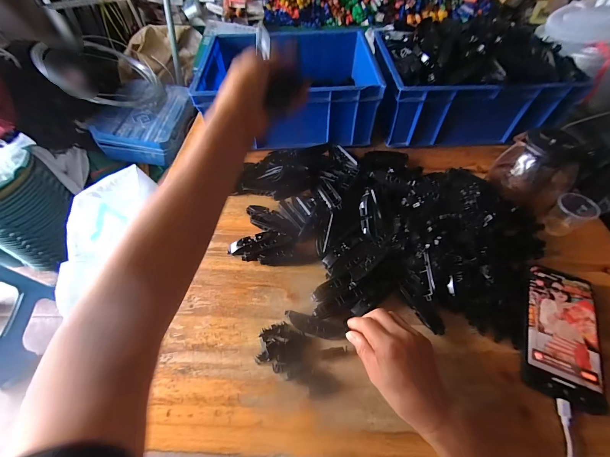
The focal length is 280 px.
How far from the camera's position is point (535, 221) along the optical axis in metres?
0.446

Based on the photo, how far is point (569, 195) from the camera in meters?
0.427

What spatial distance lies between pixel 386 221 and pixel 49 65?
1.389 metres

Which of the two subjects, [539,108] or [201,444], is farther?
[539,108]

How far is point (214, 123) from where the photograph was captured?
25.3 cm

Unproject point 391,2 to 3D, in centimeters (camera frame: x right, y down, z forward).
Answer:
(51.3, -133.8, 167.9)

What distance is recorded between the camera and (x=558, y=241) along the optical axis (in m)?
0.439

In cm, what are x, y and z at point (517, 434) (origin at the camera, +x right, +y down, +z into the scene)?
(21.3, 20.6, 28.4)

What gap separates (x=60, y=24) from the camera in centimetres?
171.0

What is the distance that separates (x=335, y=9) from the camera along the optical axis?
1.699 metres

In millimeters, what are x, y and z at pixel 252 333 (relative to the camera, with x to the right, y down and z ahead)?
(-68, 135, 363)

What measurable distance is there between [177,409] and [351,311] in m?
0.227

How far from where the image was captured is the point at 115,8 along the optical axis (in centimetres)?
155.3

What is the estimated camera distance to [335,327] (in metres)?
0.355

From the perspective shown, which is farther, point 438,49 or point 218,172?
point 438,49

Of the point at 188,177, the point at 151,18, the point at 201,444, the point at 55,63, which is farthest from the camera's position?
the point at 151,18

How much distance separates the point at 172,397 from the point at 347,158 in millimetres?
440

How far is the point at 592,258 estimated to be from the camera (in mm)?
418

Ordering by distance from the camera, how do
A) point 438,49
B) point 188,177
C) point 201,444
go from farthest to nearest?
point 438,49 → point 201,444 → point 188,177

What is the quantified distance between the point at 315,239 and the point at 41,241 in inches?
47.46

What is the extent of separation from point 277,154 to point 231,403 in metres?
0.416

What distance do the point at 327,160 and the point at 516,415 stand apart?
0.436 m

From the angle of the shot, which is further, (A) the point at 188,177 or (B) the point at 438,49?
(B) the point at 438,49
